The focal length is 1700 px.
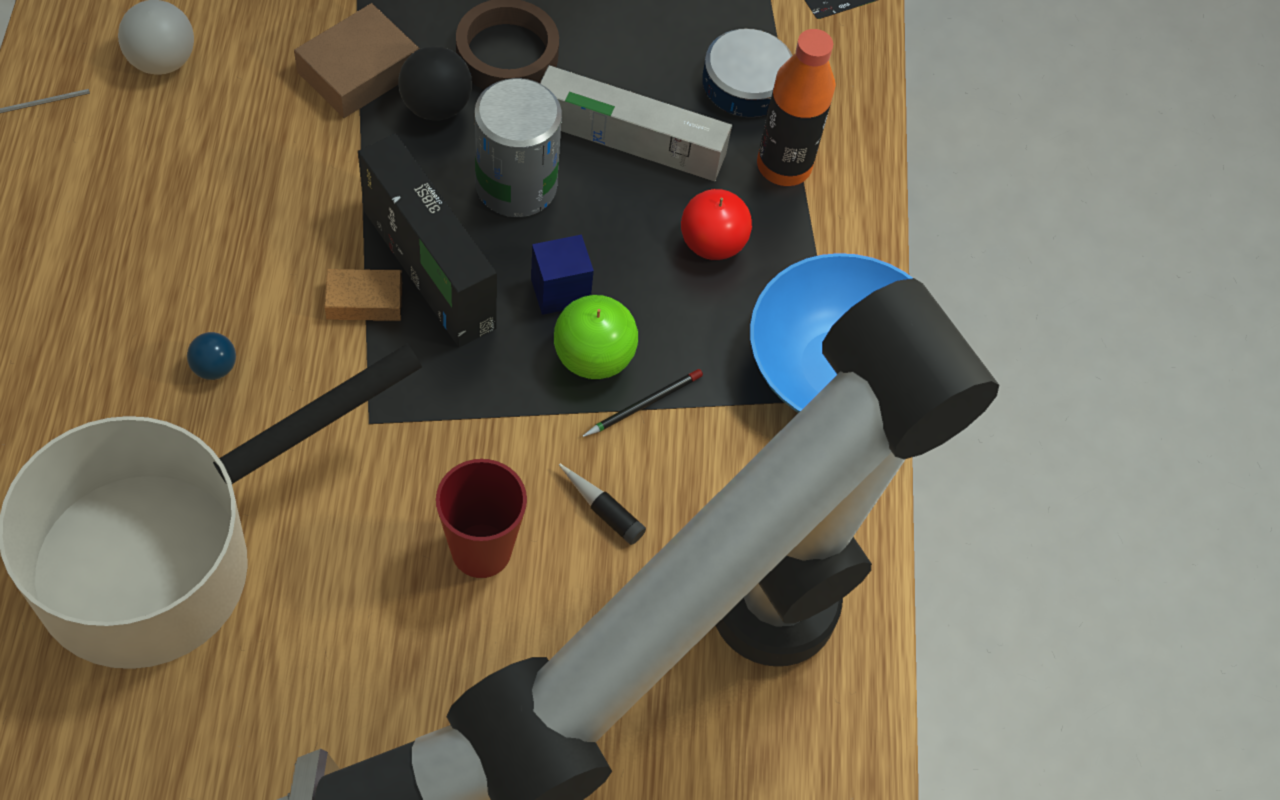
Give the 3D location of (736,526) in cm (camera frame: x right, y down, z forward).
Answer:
(6.0, 7.9, 105.4)

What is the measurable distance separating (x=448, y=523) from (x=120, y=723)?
0.288m

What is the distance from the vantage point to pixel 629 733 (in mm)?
1300

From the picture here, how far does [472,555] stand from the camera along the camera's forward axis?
4.263ft

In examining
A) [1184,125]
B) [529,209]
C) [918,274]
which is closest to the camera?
[529,209]

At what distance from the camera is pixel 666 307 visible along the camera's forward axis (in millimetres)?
1489

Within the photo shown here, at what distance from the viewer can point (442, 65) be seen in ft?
4.976

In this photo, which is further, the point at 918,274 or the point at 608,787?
the point at 918,274

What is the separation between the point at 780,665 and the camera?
4.364 ft

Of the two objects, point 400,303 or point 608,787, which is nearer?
point 608,787

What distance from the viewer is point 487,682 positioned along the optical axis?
108.3 centimetres

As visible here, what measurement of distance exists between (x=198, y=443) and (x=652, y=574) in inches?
16.24

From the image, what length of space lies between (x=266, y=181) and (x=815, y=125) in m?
0.492

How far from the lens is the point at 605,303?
141.1cm

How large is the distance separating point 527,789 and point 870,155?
30.24 inches

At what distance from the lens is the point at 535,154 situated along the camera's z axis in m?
1.444

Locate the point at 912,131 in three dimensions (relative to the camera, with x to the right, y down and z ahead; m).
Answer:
(0.382, -0.376, 2.377)
